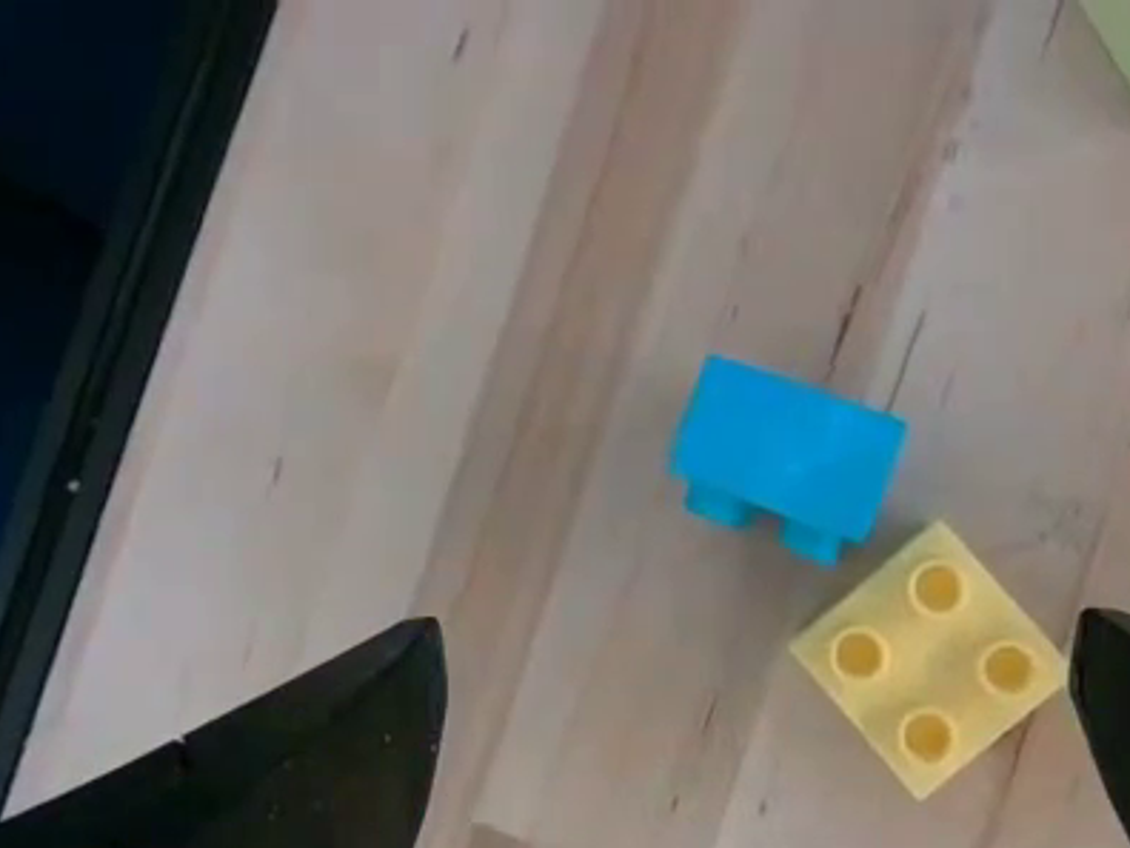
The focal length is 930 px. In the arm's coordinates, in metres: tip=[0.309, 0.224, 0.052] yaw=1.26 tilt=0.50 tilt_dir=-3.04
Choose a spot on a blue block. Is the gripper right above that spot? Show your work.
Blue block: pixel (786, 452)
Spot straight below the gripper: (816, 650)
Gap right in the image ≈ -0.003 m
Gap up in the image ≈ 0.030 m
Image right, in the arm's axes = (cos(yaw), sin(yaw)) = (cos(1.26), sin(1.26)) = (0.306, 0.952)
Image up, in the arm's axes = (-sin(yaw), cos(yaw)) = (-0.952, 0.306)
Move = gap right × image right + gap up × image up = -0.003 × (0.306, 0.952) + 0.030 × (-0.952, 0.306) = (-0.029, 0.006) m
Goal = tip + move = (0.309, 0.224) + (-0.029, 0.006) = (0.280, 0.230) m
Distance to move = √((-0.029)² + 0.006²) = 0.030 m
Lined up (within 0.02 m)? 0.030 ≥ 0.02, so no
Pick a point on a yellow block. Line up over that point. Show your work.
Yellow block: pixel (931, 658)
Spot straight below the gripper: (816, 650)
Gap right in the image ≈ 0.017 m
Gap up in the image ≈ -0.001 m
Image right, in the arm's axes = (cos(yaw), sin(yaw)) = (cos(1.26), sin(1.26)) = (0.306, 0.952)
Image up, in the arm's axes = (-sin(yaw), cos(yaw)) = (-0.952, 0.306)
Move = gap right × image right + gap up × image up = 0.017 × (0.306, 0.952) + (-0.001) × (-0.952, 0.306) = (0.006, 0.016) m
Goal = tip + move = (0.309, 0.224) + (0.006, 0.016) = (0.315, 0.240) m
Distance to move = √(0.006² + 0.016²) = 0.017 m
Lined up before moving (within 0.02 m)? 0.017 < 0.02, so yes
